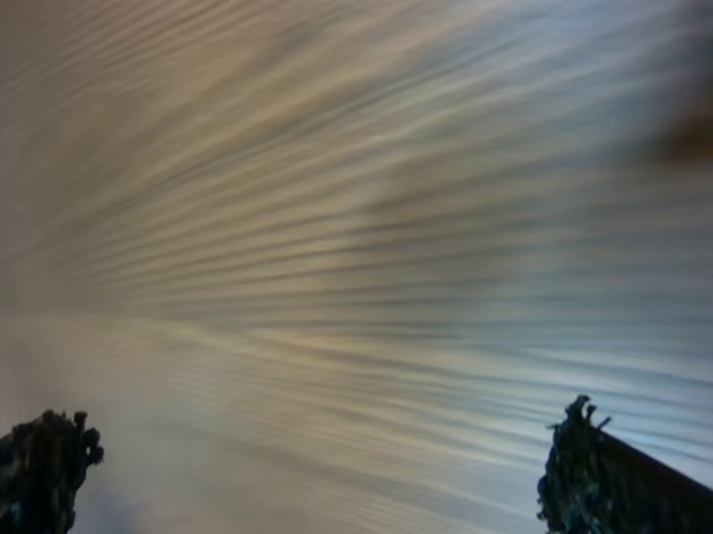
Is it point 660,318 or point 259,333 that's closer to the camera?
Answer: Point 660,318.
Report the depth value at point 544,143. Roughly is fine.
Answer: Approx. 0.14m.
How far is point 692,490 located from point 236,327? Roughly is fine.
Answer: Approx. 0.20m.
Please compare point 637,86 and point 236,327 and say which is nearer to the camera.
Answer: Point 637,86.
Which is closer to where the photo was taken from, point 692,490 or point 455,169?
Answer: Point 692,490.
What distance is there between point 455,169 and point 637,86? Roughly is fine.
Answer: Approx. 0.05m.
